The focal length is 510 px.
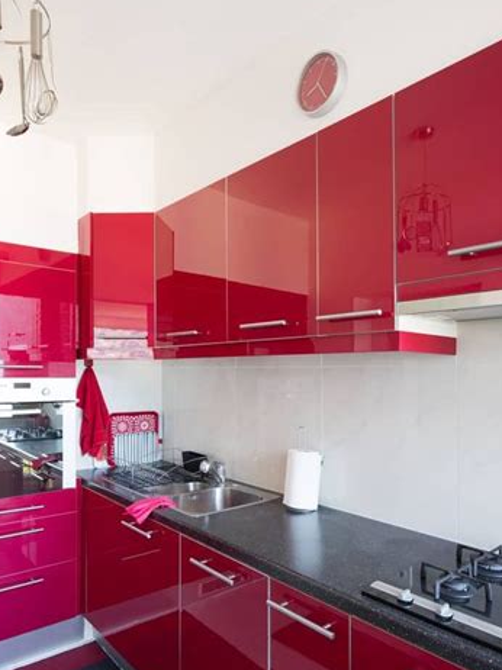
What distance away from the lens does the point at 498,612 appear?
1065mm

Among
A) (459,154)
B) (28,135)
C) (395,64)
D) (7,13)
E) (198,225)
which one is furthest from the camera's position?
(28,135)

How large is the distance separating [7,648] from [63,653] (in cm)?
26

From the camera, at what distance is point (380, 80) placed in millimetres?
1566

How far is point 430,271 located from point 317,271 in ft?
1.36

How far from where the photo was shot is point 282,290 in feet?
5.80

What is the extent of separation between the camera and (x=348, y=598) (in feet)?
3.89

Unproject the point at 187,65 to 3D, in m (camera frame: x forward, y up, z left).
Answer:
(2.10, 1.09, 0.25)

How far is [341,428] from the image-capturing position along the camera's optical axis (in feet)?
6.40

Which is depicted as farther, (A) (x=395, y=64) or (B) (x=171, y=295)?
(B) (x=171, y=295)

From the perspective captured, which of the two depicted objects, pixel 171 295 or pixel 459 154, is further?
pixel 171 295

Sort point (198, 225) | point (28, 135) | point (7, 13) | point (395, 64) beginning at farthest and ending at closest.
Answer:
point (28, 135) > point (198, 225) > point (7, 13) > point (395, 64)

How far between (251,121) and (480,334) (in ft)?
4.05

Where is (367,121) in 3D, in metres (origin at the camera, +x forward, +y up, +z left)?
(1.51, 0.64, -0.35)

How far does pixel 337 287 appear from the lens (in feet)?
5.18

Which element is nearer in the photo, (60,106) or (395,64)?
(395,64)

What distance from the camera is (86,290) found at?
2.63 metres

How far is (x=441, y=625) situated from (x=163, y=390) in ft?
7.49

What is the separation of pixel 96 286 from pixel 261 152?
1.08 metres

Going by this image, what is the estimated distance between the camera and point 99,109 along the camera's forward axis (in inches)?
95.9

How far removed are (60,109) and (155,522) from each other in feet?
6.29

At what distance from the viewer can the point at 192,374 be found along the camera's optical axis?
284cm

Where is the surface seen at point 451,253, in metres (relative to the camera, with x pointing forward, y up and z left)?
(1.25, 0.20, -0.50)
